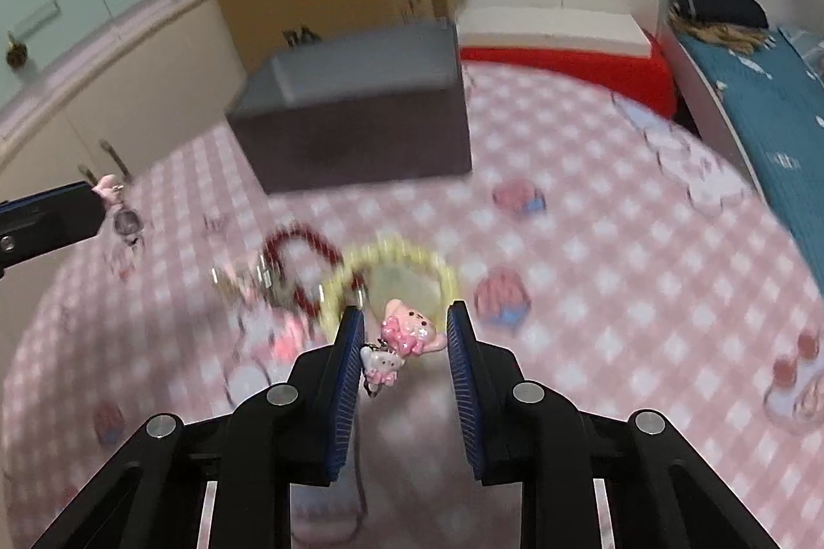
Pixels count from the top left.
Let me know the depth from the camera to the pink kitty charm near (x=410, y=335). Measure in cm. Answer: 12.7
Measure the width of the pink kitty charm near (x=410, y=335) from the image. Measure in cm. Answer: 2.0
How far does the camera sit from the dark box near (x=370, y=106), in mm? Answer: 212
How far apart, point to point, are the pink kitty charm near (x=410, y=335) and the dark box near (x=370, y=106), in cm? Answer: 13.3
